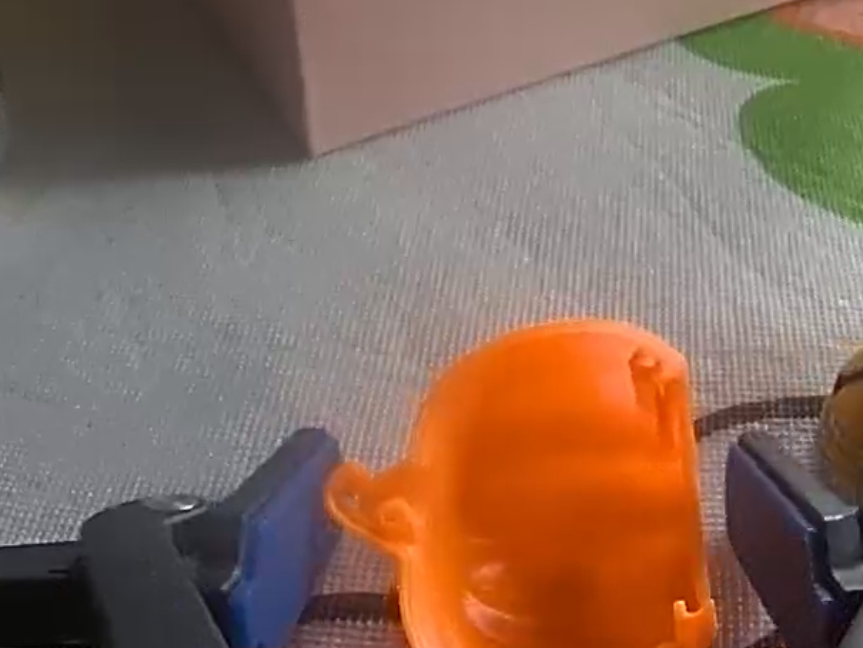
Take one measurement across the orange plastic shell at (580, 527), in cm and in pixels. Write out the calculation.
Real size ≈ 3.7 cm
Endpoints: (382, 550), (699, 514)
Size in pixels = sqrt((699 - 382)^2 + (550 - 514)^2) = 319 px
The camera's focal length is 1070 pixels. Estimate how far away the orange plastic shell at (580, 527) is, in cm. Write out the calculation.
Depth = focal length * real size / size in pixels = 1070 * 3.7 / 319 = 12.4 cm
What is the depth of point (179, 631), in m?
0.08
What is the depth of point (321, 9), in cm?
21.0
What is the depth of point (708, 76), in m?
0.26
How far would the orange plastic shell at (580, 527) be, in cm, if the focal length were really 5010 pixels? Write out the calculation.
Depth = focal length * real size / size in pixels = 5010 * 3.7 / 319 = 58.1 cm
